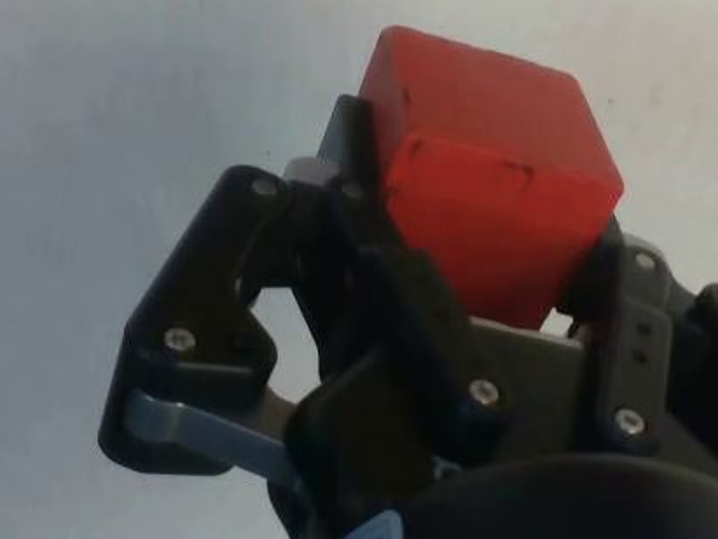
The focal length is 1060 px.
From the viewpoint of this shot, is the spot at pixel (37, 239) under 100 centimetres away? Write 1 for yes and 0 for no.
1
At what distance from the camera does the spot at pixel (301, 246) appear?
Around 19.2 centimetres
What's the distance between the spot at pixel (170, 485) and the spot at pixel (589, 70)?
Around 28.8 centimetres
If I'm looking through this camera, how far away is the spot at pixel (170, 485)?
Around 53.3 centimetres
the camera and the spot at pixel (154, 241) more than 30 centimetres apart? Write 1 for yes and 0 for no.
1
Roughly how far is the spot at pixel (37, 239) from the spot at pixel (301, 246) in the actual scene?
Around 27.7 centimetres
